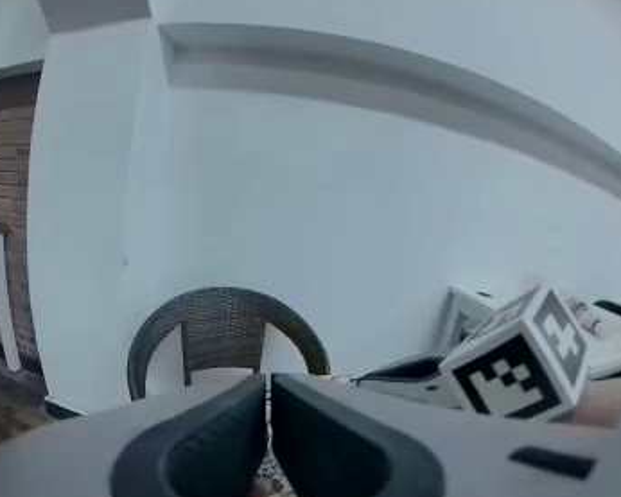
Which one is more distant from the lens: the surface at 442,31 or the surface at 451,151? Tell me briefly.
The surface at 451,151 sits farther back.

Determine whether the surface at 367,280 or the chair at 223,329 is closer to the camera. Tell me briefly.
Going with the chair at 223,329.

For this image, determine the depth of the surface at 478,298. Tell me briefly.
90.7 centimetres from the camera.

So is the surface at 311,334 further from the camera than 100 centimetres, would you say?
nope

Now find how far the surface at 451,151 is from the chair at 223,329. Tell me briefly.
The distance is about 101.4 centimetres.

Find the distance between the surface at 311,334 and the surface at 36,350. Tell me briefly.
It's about 131.7 centimetres.

